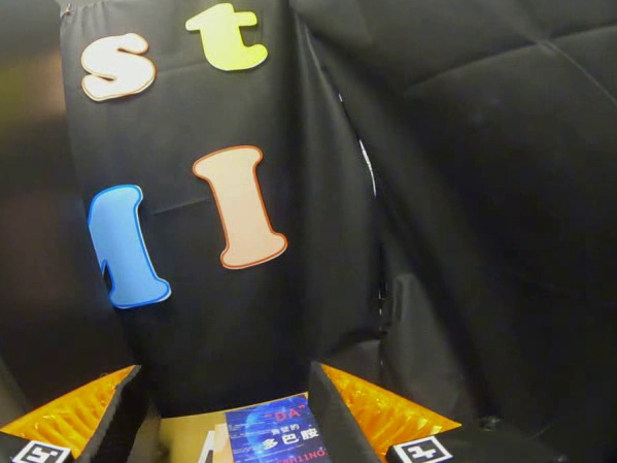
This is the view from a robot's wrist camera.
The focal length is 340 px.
The distance from the camera to the blue book at (x=280, y=460) is 0.40 m.
Between the surface at (x=242, y=185) and the surface at (x=420, y=35), the lens is nearest to the surface at (x=420, y=35).
As the crow flies, the blue book at (x=280, y=460) to the surface at (x=418, y=206) is 0.56 m.
The distance from the camera to the surface at (x=413, y=20) comes out to 0.43 m.
Between the surface at (x=418, y=206) and the surface at (x=4, y=318), the one that lies farther from the camera is the surface at (x=418, y=206).
The depth of the surface at (x=178, y=11) is 0.67 m.
The surface at (x=444, y=336) is at a depth of 0.65 m.
The straight-line distance between the surface at (x=242, y=185) and the surface at (x=444, y=336) is 0.60 m.
